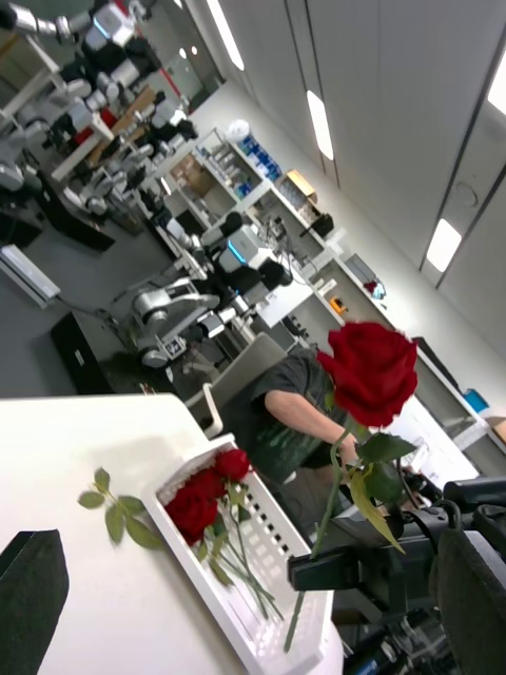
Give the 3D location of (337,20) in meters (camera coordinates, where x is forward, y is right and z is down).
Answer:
(3.242, 0.691, -2.520)

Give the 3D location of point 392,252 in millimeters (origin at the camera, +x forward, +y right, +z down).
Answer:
(5540, 1905, -1145)

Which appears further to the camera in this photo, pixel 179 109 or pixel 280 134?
pixel 280 134

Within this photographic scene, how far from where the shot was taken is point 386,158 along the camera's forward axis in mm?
4168

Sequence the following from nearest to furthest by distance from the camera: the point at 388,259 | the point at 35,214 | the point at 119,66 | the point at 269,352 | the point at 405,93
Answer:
the point at 269,352 → the point at 119,66 → the point at 35,214 → the point at 405,93 → the point at 388,259

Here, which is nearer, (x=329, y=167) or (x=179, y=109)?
(x=179, y=109)

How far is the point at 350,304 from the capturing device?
5643mm

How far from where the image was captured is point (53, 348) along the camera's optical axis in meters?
2.213

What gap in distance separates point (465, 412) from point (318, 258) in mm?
2697

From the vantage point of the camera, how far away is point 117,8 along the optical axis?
2.187 m

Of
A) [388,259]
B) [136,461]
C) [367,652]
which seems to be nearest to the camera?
[136,461]

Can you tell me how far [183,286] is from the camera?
2.247m

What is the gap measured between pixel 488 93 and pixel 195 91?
15.179ft

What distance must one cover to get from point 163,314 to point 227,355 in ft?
6.094

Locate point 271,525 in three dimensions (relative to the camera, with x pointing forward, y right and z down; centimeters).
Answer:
(88.0, 4.4, 40.2)

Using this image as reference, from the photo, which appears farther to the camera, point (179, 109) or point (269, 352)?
point (179, 109)

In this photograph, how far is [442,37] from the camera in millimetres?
2484

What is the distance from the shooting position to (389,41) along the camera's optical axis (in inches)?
114.31

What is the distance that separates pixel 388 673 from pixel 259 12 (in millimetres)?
5305

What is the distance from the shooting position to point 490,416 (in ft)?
16.494

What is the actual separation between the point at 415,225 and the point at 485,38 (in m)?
2.540

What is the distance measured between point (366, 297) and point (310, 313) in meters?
0.778

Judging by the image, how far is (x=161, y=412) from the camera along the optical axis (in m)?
0.990
